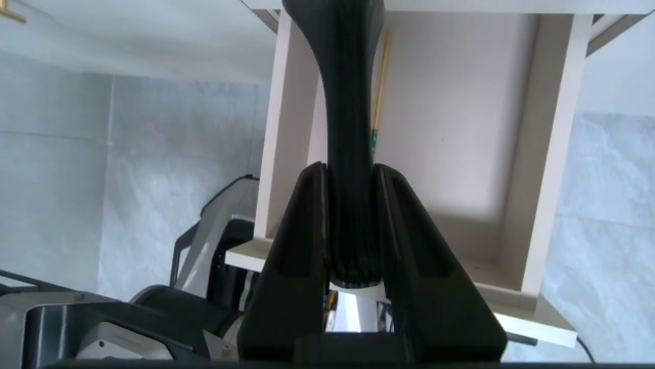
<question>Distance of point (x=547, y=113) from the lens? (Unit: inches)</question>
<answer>14.8</answer>
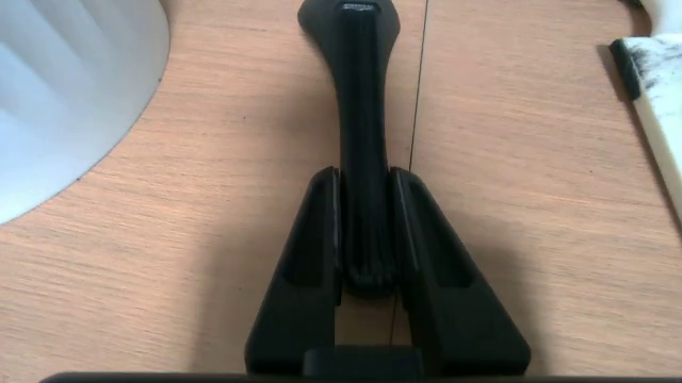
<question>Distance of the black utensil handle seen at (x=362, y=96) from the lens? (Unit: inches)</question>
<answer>5.1</answer>
